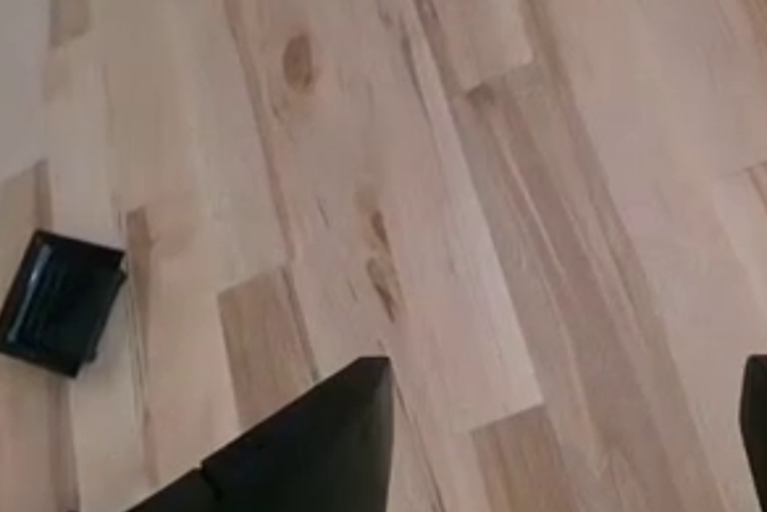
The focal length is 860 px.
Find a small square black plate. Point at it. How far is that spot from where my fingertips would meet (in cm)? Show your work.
Where the fingertips would meet: at (583, 386), depth ≈ 10.9 cm
Small square black plate: at (53, 316), depth ≈ 40.2 cm
Ahead = object depth − fingertip depth = 40.2 − 10.9 = 29.3 cm
Right of the fingertips ≈ -22.2 cm
Down from the fingertips ≈ 1.7 cm
Distance = √(ahead² + right² + down²) = √(29.3² + (-22.2)² + 1.7²) = 36.8 cm
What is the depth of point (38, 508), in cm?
38.8
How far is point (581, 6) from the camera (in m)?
0.378
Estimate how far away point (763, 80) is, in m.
0.339
